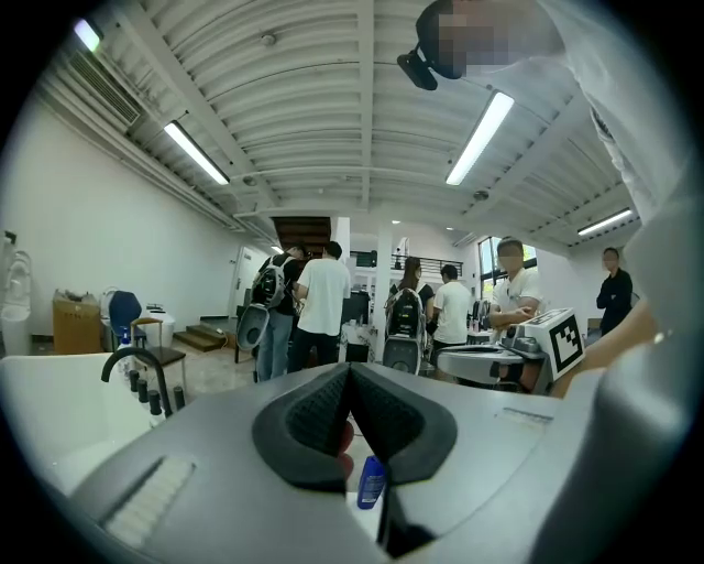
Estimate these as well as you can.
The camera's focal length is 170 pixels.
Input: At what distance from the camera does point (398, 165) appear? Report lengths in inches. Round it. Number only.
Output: 76
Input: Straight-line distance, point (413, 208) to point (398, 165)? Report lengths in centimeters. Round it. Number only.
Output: 98
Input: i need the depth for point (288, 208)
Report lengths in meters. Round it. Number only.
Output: 2.79
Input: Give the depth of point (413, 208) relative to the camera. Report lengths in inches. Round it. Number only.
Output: 108
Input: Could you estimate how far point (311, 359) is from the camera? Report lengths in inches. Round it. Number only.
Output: 94
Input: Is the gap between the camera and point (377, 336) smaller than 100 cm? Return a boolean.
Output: false
